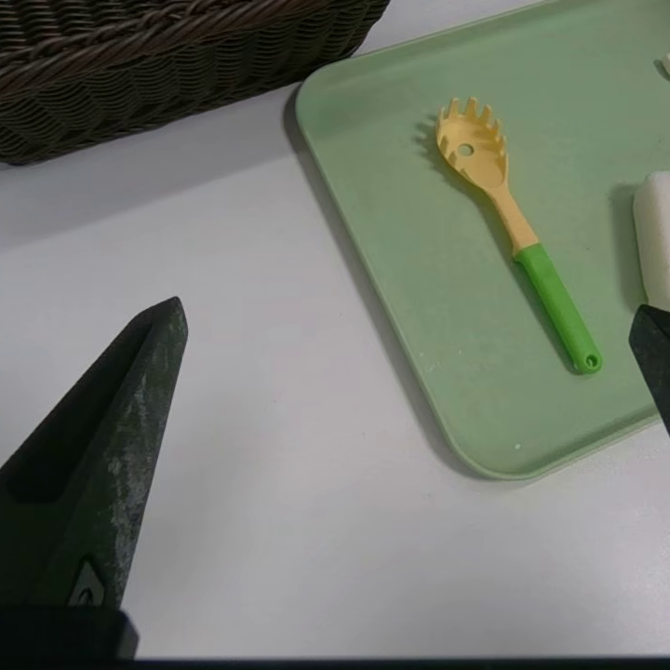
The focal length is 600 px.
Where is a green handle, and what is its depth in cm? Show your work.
Pixel: (532, 259)
Opposite edges: (526, 248), (595, 371)
Size in pixels = sqrt((595 - 526)^2 + (371 - 248)^2) = 141 px
Physical size ≈ 7.5 cm
Distance = focal length * physical size / size in pixels = 600 * 7.5 / 141 = 31.9 cm
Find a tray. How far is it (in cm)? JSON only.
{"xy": [557, 61], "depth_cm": 38.6}
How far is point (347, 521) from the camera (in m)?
0.291
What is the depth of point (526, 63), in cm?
38.4
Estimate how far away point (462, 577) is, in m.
0.286
